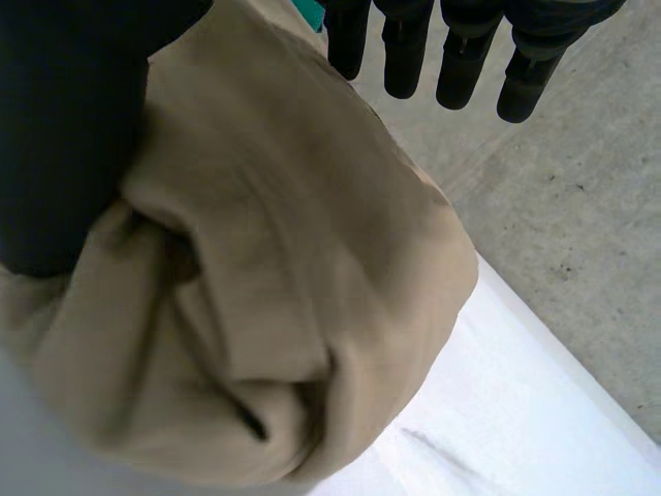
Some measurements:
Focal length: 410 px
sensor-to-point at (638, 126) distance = 21.3 inches
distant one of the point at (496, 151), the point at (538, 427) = the point at (496, 151)
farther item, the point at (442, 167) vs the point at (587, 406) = the point at (442, 167)
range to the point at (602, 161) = 22.1 inches
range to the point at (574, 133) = 22.8 inches
